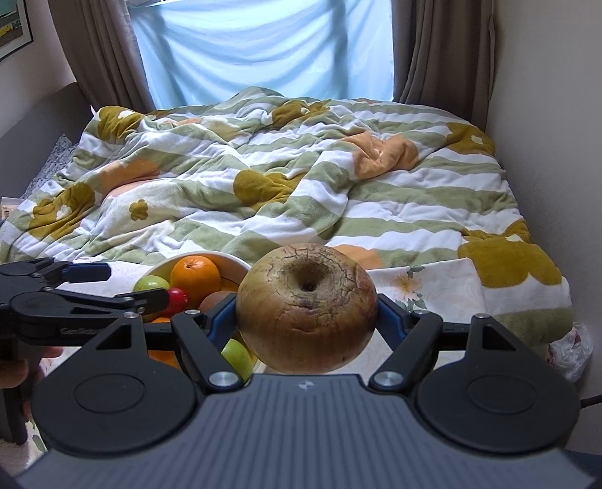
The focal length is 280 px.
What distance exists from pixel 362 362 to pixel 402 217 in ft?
1.447

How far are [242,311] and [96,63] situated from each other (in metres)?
1.618

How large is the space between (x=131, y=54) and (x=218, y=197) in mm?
1039

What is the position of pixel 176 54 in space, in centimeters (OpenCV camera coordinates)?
(-66.9, -92.5, 114.2)

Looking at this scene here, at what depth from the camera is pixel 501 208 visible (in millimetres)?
568

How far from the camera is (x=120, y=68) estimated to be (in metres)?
1.005

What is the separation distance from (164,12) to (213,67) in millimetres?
442

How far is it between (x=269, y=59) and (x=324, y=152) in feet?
2.584

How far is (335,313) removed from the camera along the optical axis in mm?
104

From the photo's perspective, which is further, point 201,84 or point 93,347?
point 201,84

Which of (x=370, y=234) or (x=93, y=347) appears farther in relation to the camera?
(x=370, y=234)

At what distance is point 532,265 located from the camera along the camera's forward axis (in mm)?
364

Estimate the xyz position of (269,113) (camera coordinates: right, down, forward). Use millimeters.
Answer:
(-133, -445, 988)

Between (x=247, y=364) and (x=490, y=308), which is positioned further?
(x=490, y=308)

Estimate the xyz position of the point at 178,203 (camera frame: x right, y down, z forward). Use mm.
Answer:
(-334, -73, 688)

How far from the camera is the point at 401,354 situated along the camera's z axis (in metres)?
0.067

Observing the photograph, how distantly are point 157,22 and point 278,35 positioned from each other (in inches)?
25.95

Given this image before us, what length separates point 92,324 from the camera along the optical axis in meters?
0.117

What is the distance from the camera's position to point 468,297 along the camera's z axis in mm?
265

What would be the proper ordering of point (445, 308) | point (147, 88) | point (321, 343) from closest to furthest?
point (321, 343)
point (445, 308)
point (147, 88)

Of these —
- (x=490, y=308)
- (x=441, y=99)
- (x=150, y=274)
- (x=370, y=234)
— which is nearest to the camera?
(x=150, y=274)

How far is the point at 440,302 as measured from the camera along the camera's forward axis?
27.5 centimetres

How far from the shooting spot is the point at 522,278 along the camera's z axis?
0.359m
